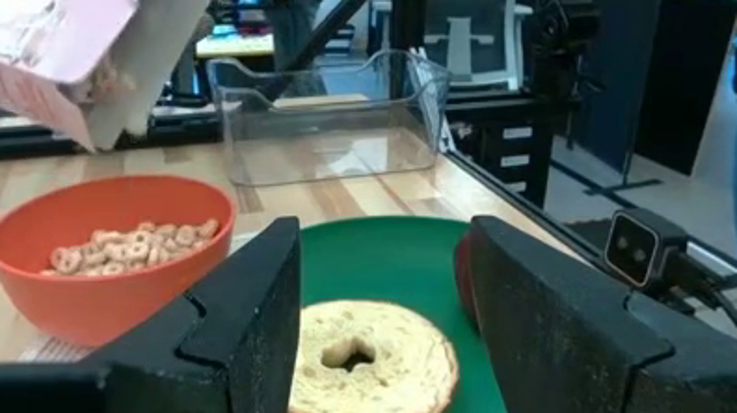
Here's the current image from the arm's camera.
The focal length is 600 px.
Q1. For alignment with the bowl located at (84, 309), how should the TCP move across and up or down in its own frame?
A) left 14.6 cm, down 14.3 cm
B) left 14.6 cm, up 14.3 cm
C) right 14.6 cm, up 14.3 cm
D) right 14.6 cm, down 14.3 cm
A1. A

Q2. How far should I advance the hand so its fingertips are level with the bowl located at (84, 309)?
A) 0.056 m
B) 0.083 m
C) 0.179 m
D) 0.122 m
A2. C

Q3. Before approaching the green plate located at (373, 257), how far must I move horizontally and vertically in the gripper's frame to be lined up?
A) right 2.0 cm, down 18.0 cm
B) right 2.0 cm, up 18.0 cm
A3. A

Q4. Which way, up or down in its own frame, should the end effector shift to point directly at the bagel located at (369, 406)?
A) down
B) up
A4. A

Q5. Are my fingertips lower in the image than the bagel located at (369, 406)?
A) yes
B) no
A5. B

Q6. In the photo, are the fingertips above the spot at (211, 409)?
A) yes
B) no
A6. A

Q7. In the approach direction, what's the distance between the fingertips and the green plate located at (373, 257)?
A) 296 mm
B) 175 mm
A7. A

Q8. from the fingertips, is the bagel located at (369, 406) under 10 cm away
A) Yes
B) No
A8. B

